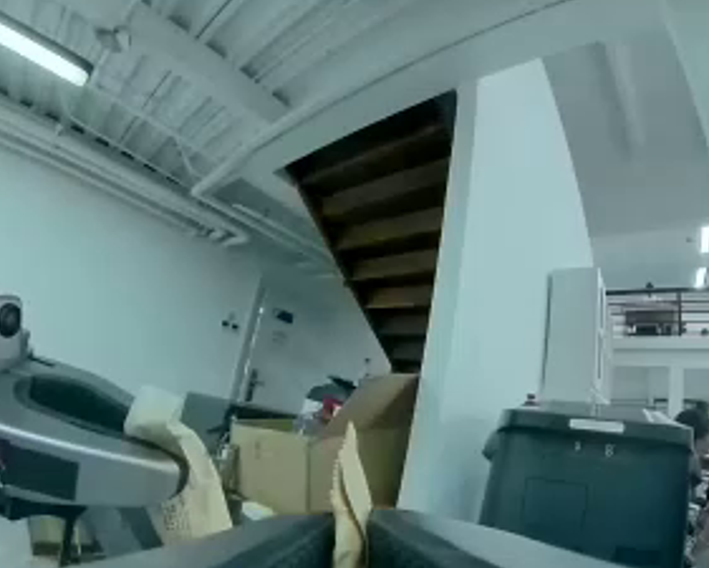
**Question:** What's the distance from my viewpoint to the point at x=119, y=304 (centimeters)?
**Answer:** 296.3 centimeters

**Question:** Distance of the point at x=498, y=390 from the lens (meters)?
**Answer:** 1.380 meters

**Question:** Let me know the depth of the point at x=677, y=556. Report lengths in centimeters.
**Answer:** 59.3 centimeters

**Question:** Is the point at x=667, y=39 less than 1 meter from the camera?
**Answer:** no

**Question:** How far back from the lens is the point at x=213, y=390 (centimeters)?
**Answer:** 344.7 centimeters

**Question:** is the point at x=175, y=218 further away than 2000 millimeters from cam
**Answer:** yes

